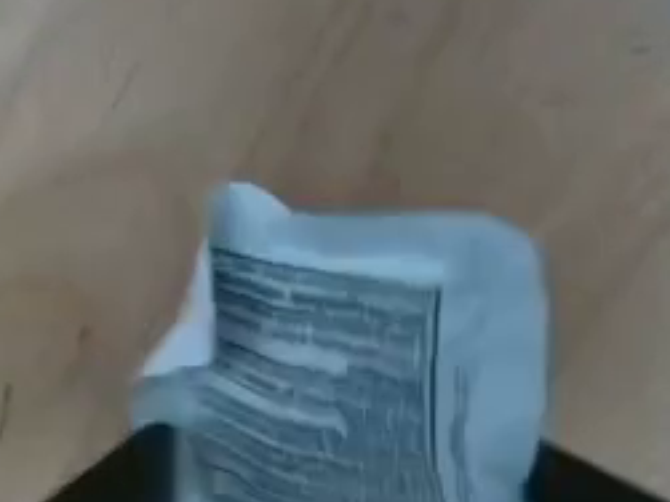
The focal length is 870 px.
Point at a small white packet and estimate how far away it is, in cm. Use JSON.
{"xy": [345, 367], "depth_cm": 8.9}
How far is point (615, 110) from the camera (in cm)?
9.6
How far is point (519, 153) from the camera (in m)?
0.097
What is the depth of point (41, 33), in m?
0.091
